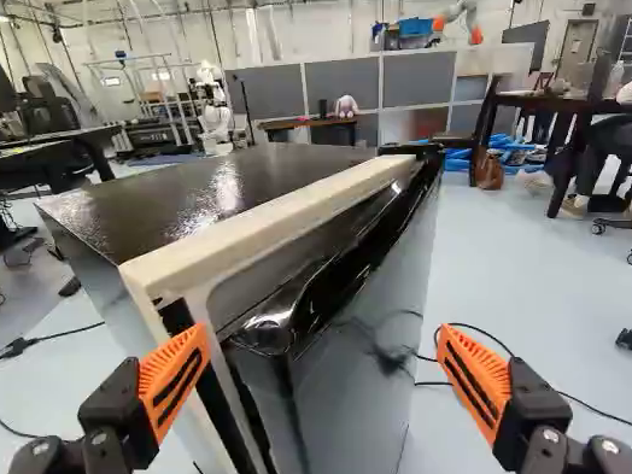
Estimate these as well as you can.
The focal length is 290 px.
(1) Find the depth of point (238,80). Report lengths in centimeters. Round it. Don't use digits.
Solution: three hundred fourteen centimetres
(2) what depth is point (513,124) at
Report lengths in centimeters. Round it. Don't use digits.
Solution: three hundred sixty-two centimetres
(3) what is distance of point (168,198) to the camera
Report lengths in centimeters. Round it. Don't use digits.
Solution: thirty-six centimetres
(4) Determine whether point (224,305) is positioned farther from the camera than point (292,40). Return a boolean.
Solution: false
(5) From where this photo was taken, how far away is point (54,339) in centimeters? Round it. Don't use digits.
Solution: one hundred twenty-nine centimetres
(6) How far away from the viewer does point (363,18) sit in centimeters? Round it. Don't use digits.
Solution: six hundred ninety-six centimetres
